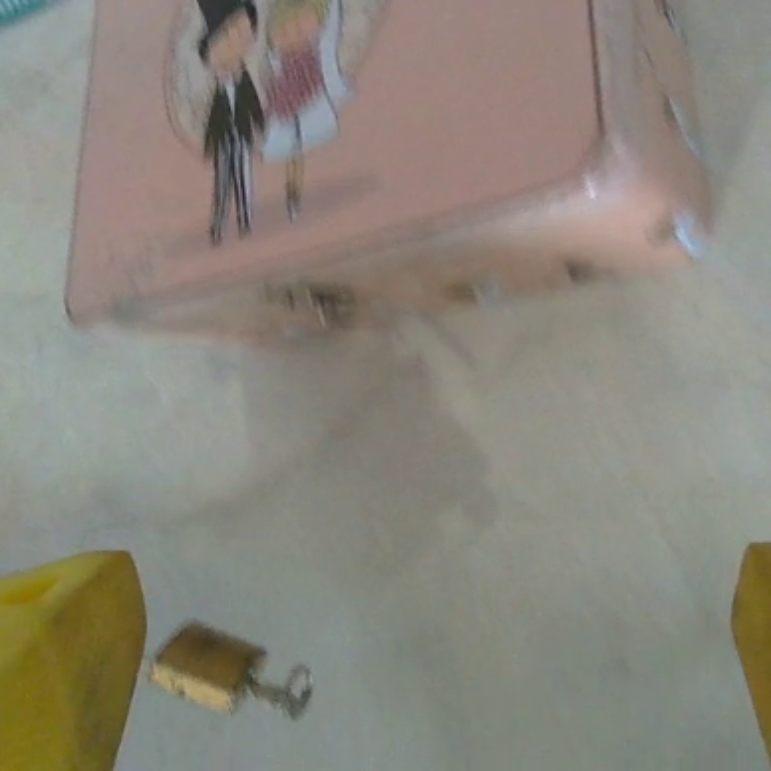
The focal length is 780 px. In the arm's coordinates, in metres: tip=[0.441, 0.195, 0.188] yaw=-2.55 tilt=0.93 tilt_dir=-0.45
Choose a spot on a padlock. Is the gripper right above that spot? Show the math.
Padlock: at (205, 666)
Spot straight below the gripper: (764, 557)
Error right in the image ~ -0.132 m
Error up in the image ~ -0.028 m
Image right, in the arm's axes = (cos(yaw), sin(yaw)) = (cos(-2.55), sin(-2.55)) = (-0.830, -0.558)
Image up, in the arm's axes = (-sin(yaw), cos(yaw)) = (0.558, -0.830)
Move = error right * image right + error up * image up = -0.132 * (-0.830, -0.558) + (-0.028) * (0.558, -0.830) = (0.094, 0.097) m
New position = tip + move = (0.441, 0.195) + (0.094, 0.097) = (0.535, 0.292) m
Distance to move = sqrt(0.094**2 + 0.097**2) = 0.135 m
Lined up (within 0.02 m)? 0.135 >= 0.02, so no
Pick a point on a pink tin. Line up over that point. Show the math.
Pink tin: at (376, 78)
Spot straight below the gripper: (764, 557)
Error right in the image ~ -0.076 m
Error up in the image ~ 0.143 m
Image right, in the arm's axes = (cos(yaw), sin(yaw)) = (cos(-2.55), sin(-2.55)) = (-0.830, -0.558)
Image up, in the arm's axes = (-sin(yaw), cos(yaw)) = (0.558, -0.830)
Move = error right * image right + error up * image up = -0.076 * (-0.830, -0.558) + 0.143 * (0.558, -0.830) = (0.143, -0.076) m
New position = tip + move = (0.441, 0.195) + (0.143, -0.076) = (0.584, 0.119) m
Distance to move = sqrt(0.143**2 + (-0.076)**2) = 0.162 m
Lined up before moving (within 0.02 m)? 0.162 >= 0.02, so no
